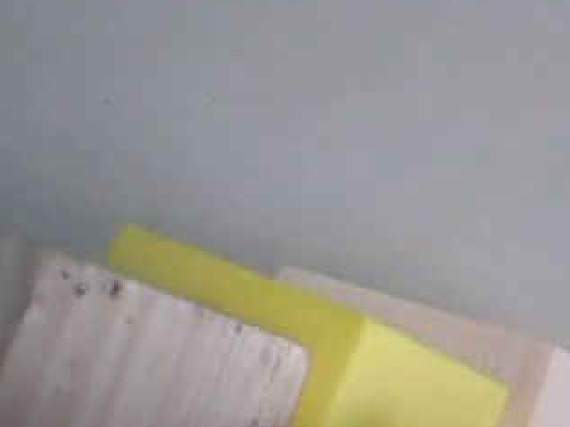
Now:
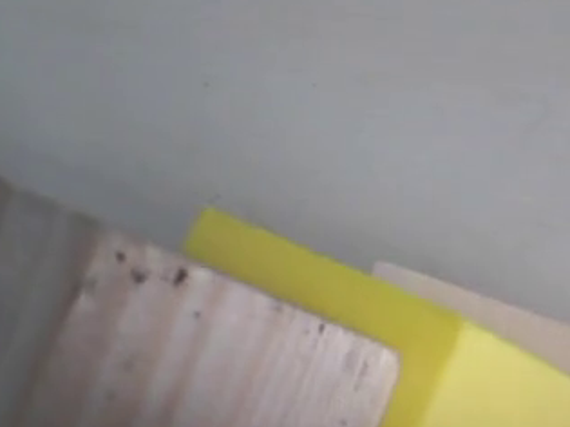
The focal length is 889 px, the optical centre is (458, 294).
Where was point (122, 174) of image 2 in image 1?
[21, 185]
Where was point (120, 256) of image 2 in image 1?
[64, 273]
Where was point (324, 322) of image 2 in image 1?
[241, 324]
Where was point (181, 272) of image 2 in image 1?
[116, 285]
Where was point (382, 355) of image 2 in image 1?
[293, 350]
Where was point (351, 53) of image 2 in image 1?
[250, 64]
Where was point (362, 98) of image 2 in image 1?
[263, 108]
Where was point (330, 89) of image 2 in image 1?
[230, 99]
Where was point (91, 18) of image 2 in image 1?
out of view
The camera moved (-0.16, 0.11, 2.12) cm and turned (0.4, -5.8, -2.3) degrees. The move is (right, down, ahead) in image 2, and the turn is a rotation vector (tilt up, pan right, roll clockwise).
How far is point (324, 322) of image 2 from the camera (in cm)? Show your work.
In image 1: (241, 324)
Lens distortion: small
Corrected for the turn = (241, 324) rotated by (-0.4, 5.8, 2.3) degrees = (333, 323)
Disparity in x = 333 − 324 = 9 px, too small to triangulate
Depth by eye ≈ 10.7 cm
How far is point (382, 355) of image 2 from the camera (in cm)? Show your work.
In image 1: (293, 350)
Lens distortion: small
Corrected for the turn = (293, 350) rotated by (-0.4, 5.8, 2.3) degrees = (382, 351)
Disparity in y = 351 − 355 = -4 px, too small to triangulate
Depth by eye ≈ 11.7 cm
